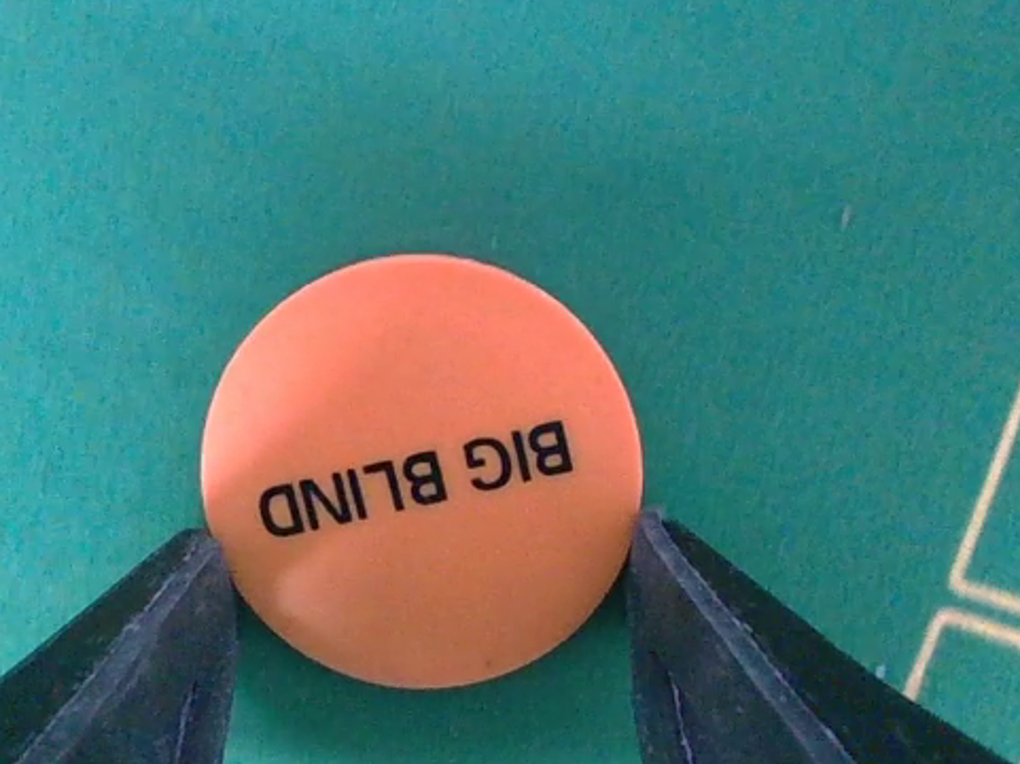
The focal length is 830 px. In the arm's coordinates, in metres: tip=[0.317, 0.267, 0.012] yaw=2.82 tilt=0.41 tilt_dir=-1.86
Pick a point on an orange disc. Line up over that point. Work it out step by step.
Orange disc: pixel (420, 444)
Going straight down, the gripper lands at: (431, 573)
Gap right in the picture ≈ -0.001 m
Gap up in the picture ≈ 0.018 m
Picture right, in the arm's axes = (cos(yaw), sin(yaw)) = (cos(2.82), sin(2.82)) = (-0.949, 0.316)
Picture up, in the arm's axes = (-sin(yaw), cos(yaw)) = (-0.316, -0.949)
Move = gap right * picture right + gap up * picture up = -0.001 * (-0.949, 0.316) + 0.018 * (-0.316, -0.949) = (-0.005, -0.017) m
Target = tip + move = (0.317, 0.267) + (-0.005, -0.017) = (0.312, 0.250) m
Length of the move = sqrt((-0.005)^2 + (-0.017)^2) = 0.018 m
Already lined up (within 0.02 m)? 0.018 < 0.02, so yes
